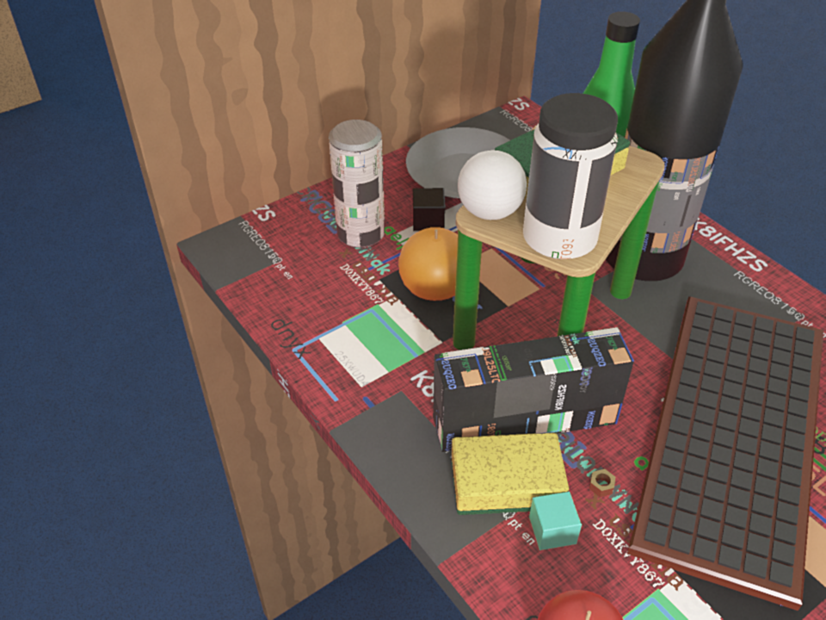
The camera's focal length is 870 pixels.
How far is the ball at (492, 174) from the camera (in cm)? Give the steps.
Actual span ≈ 5.4 cm
Edge pixels: (492, 151), (492, 219)
Span in pixels = 219 - 151 = 68 px
Depth = focal length * actual span / span in pixels = 870 * 5.4 / 68 = 69.1 cm
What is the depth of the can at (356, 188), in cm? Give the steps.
Actual span ≈ 13.8 cm
Edge pixels: (354, 119), (359, 247)
Span in pixels = sqrt((359 - 354)^2 + (247 - 119)^2) = 128 px
Depth = focal length * actual span / span in pixels = 870 * 13.8 / 128 = 93.8 cm
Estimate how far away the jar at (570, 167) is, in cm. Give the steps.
Actual span ≈ 12.8 cm
Edge pixels: (558, 258), (581, 93)
Span in pixels = sqrt((581 - 558)^2 + (258 - 93)^2) = 167 px
Depth = focal length * actual span / span in pixels = 870 * 12.8 / 167 = 66.7 cm
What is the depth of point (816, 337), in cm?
83.6
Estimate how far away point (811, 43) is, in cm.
310.8
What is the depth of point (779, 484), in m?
0.72
